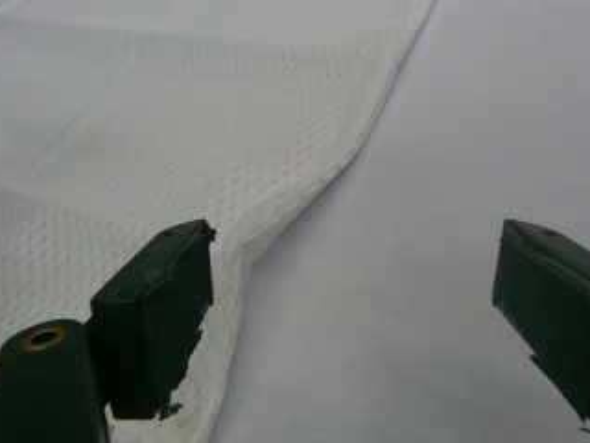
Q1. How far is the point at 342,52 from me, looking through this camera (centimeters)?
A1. 25.1 centimeters

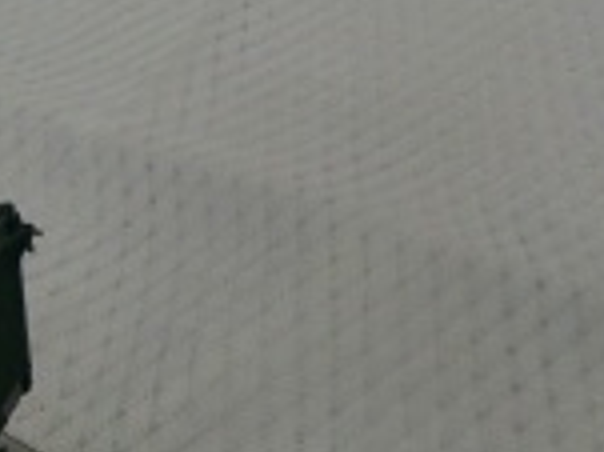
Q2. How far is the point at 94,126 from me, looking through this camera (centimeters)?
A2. 20.9 centimeters

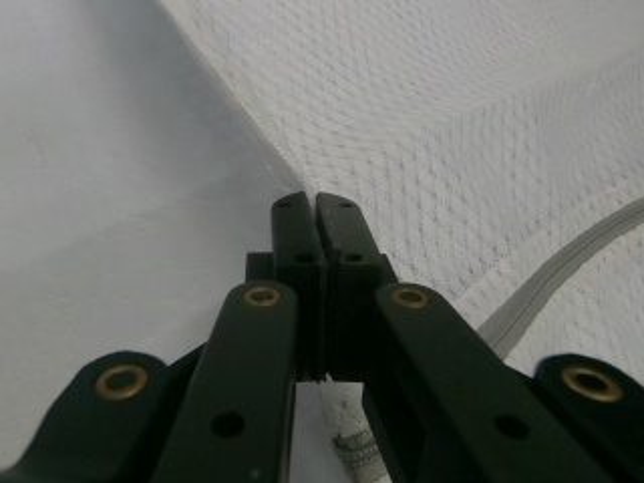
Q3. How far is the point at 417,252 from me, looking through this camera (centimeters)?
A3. 16.1 centimeters

